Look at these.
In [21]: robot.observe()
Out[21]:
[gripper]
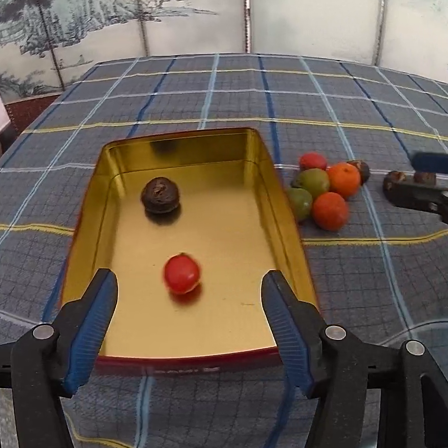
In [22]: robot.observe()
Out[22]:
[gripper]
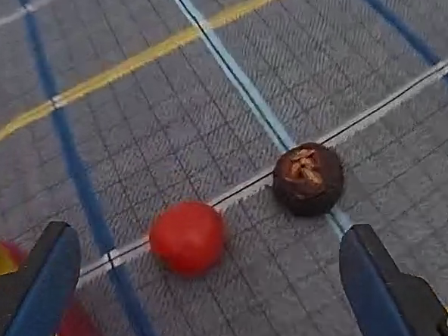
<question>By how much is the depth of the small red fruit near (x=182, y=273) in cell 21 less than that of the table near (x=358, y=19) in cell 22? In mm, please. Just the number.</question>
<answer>56</answer>
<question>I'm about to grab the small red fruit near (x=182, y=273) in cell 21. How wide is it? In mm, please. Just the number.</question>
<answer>31</answer>
